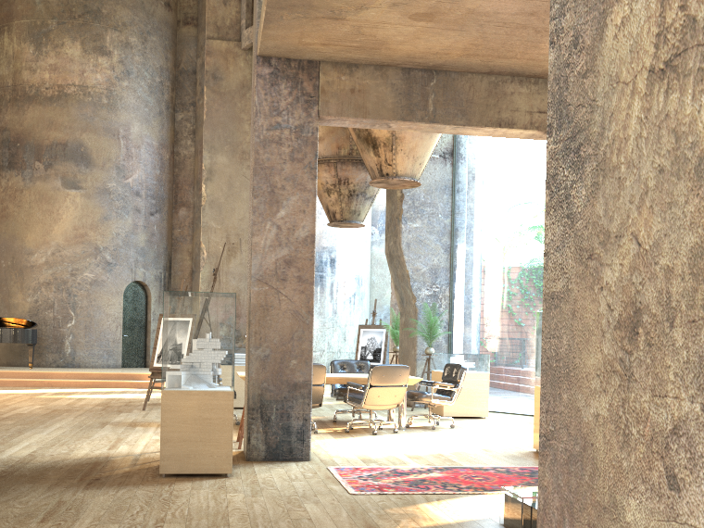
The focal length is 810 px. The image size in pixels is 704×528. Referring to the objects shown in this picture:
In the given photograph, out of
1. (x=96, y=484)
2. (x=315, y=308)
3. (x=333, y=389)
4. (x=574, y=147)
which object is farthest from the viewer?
(x=315, y=308)

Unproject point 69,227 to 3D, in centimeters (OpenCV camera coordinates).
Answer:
(-706, -90, 2047)

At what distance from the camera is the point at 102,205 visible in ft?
68.3

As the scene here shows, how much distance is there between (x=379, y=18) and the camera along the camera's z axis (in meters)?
7.00

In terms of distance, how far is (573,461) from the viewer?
1.13m

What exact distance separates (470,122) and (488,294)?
78.1 feet

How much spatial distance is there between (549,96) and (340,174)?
51.8 ft

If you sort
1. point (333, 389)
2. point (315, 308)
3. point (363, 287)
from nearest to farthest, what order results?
1. point (333, 389)
2. point (315, 308)
3. point (363, 287)

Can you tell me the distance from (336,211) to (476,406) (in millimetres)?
6194

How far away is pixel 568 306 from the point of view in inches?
46.6

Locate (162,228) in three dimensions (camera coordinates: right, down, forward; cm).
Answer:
(-512, -95, 2219)

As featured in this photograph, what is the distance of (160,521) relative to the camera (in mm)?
4991

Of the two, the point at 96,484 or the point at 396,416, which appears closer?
the point at 96,484

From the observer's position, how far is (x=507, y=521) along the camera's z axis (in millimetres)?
5021

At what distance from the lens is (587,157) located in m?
1.15

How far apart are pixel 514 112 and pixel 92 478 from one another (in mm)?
5291

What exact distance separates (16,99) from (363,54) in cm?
1573

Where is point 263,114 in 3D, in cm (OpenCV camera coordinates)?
(-84, -141, 792)

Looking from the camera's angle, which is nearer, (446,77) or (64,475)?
(64,475)

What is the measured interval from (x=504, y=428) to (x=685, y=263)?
422 inches

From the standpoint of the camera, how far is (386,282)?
2372 centimetres

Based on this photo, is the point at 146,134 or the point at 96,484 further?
the point at 146,134

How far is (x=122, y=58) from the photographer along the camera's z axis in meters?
21.4
